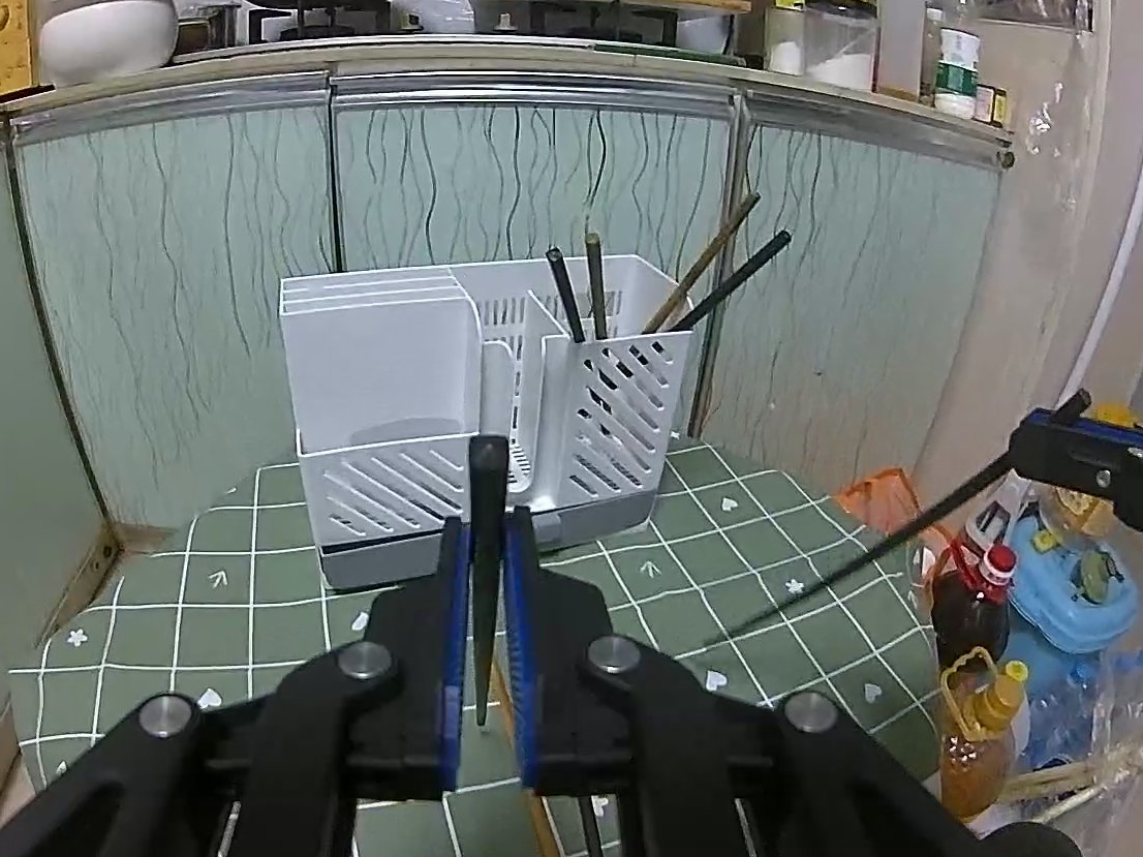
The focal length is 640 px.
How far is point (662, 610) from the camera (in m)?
0.382
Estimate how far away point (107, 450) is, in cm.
85.3
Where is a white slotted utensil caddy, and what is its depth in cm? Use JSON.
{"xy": [403, 363], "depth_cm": 35.3}
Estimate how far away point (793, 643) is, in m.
0.352
